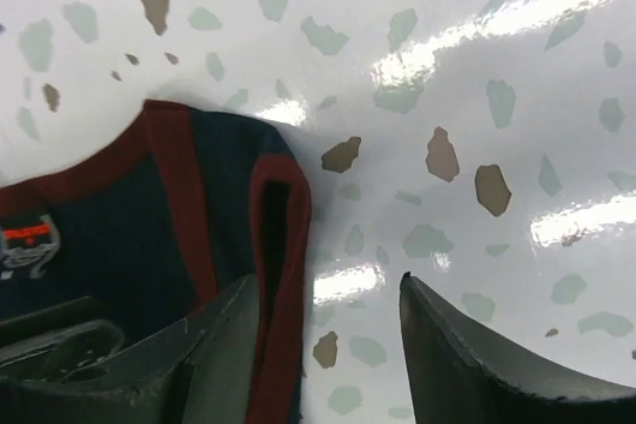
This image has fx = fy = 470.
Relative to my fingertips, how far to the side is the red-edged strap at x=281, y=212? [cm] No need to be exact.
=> left: 2 centimetres
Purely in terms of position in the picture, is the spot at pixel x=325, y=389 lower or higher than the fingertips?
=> lower
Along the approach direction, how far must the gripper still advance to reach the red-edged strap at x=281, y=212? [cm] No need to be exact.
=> 5 centimetres
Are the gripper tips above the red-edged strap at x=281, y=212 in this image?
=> no
